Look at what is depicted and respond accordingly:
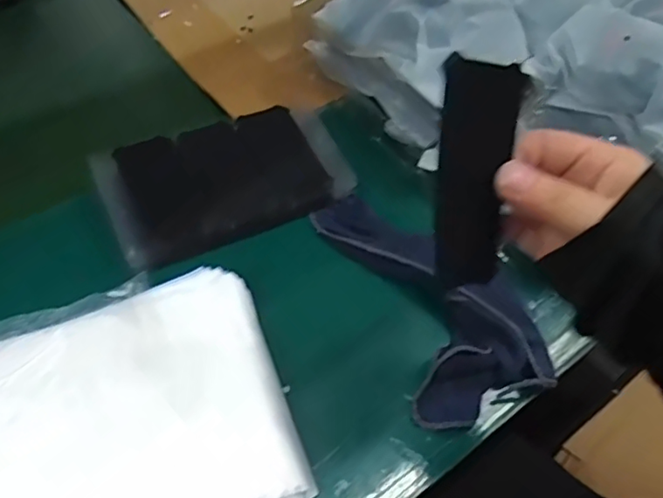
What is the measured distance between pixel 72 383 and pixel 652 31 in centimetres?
47.9

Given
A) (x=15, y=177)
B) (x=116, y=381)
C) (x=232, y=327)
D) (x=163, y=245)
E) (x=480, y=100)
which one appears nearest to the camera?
(x=480, y=100)

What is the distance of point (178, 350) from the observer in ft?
1.205

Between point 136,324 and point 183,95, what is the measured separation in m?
0.289

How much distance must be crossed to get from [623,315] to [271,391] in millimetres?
216

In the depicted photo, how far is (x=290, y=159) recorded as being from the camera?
479 mm

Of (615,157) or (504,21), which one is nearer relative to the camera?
(615,157)

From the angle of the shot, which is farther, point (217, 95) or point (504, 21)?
point (217, 95)

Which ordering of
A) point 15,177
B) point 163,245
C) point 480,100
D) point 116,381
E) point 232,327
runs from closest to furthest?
point 480,100
point 116,381
point 232,327
point 163,245
point 15,177

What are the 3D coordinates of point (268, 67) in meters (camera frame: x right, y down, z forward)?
(-0.062, -0.180, 0.586)

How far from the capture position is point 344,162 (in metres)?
0.491

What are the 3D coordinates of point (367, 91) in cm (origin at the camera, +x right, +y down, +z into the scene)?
(3.2, -14.2, 52.7)

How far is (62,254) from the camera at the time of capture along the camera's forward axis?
55.4 cm

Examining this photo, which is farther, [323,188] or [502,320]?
[323,188]

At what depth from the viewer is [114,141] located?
56.1 cm

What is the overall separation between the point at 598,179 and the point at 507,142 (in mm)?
50

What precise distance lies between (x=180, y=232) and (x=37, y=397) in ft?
0.512

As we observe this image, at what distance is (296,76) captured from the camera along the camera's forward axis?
56.9cm

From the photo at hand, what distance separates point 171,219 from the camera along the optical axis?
0.451 m

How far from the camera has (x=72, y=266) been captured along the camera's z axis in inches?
21.90

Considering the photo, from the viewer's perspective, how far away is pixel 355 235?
0.470 meters

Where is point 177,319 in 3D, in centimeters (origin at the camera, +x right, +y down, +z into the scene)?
(-10.0, 4.6, 38.0)

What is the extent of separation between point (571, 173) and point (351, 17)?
0.279 metres
